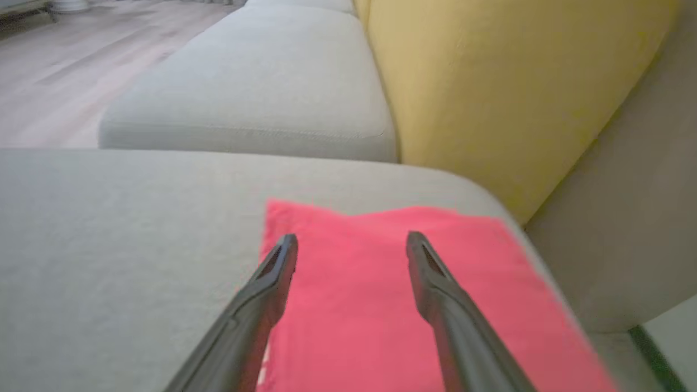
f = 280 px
[request] Please report the distance between the lens and the grey wall panel at [632, 219].
A) 85.9 cm B) 40.0 cm C) 18.7 cm
[reply] B
[request] Please report the distance between the lens and the folded garment at [352, 309].
A) 16.9 cm B) 29.5 cm
[reply] A
[request] Please report the distance between the lens and the spot at [40, 249].
A) 10.1 cm B) 14.4 cm C) 20.4 cm D) 7.1 cm
[reply] C
[request] Please report the distance between the lens and the spot at [339, 309].
A) 16.8 cm B) 11.5 cm
[reply] A
[request] Please report the distance between the lens and the spot at [581, 192].
A) 22.4 cm B) 10.2 cm C) 4.7 cm D) 48.8 cm
[reply] D
[request] Please report the distance between the lens and the spot at [116, 63].
A) 252.5 cm B) 151.1 cm
[reply] B
